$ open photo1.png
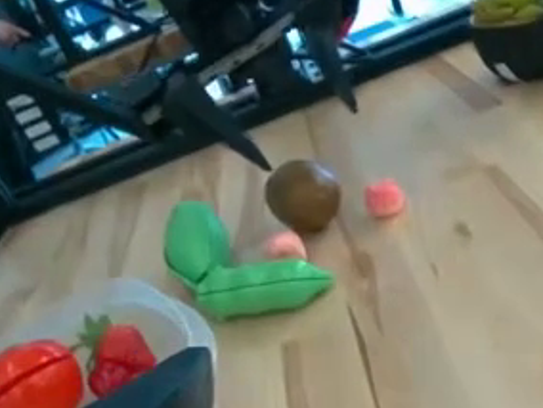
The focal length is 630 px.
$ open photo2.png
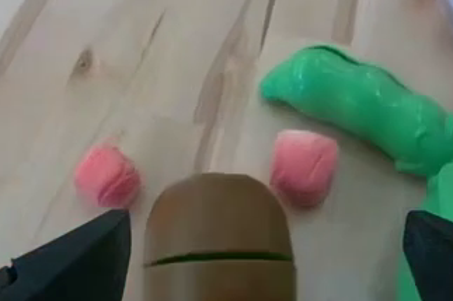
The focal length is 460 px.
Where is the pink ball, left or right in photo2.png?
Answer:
Right
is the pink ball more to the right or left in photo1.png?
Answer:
Right
